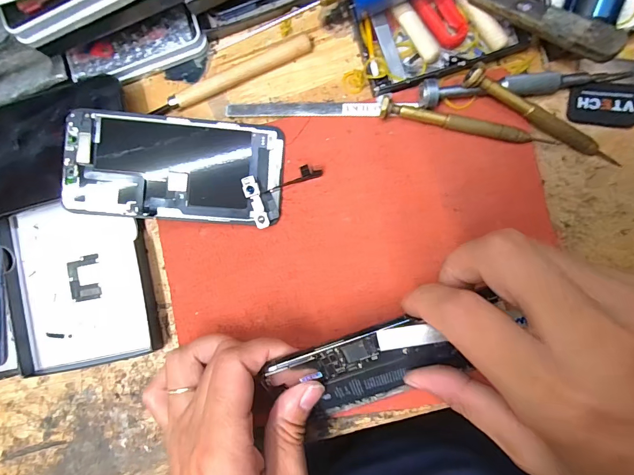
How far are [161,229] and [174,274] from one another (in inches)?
1.33

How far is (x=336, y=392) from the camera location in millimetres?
221

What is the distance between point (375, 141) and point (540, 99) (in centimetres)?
10.7

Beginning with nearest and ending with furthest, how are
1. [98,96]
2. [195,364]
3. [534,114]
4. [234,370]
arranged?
1. [234,370]
2. [195,364]
3. [534,114]
4. [98,96]

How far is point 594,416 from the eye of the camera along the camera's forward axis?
0.127m

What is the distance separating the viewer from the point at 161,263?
0.827 feet

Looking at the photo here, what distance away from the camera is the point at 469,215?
0.241 metres

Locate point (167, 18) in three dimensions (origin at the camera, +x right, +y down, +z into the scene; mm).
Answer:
(-102, -149, 237)

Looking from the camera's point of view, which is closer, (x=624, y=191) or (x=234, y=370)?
(x=234, y=370)

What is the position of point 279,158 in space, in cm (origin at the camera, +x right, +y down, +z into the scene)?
(-2.6, -5.4, 24.4)

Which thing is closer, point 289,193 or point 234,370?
point 234,370

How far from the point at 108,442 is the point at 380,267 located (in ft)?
0.771

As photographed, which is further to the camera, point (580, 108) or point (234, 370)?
point (580, 108)

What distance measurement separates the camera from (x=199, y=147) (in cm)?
23.6

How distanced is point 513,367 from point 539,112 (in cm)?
16.6

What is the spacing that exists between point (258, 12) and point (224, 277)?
0.616 ft

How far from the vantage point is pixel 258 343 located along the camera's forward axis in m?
0.197

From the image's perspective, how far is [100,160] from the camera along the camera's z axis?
222 mm

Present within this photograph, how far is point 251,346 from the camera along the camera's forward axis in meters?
0.193

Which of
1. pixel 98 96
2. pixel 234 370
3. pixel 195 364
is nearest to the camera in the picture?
pixel 234 370

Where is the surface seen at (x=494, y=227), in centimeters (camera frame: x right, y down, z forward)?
(11.1, -0.7, 23.9)

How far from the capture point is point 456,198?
242 mm

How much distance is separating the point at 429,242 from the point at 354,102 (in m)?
0.107
